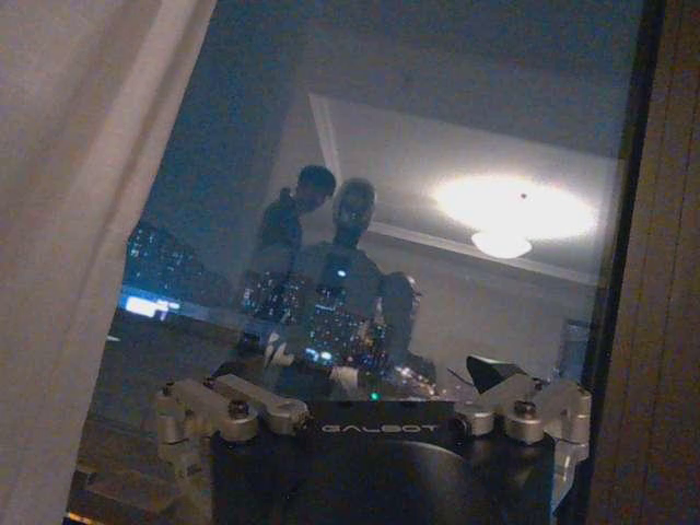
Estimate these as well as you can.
- Work out how far the point at (275, 324) is from the camera's viewpoint. Measure in inches. Roughly is fine.
- 26 in
- Work out how far the point at (275, 321) is from the camera's viewpoint. Measure in inches. Roughly is fine.
- 26 in
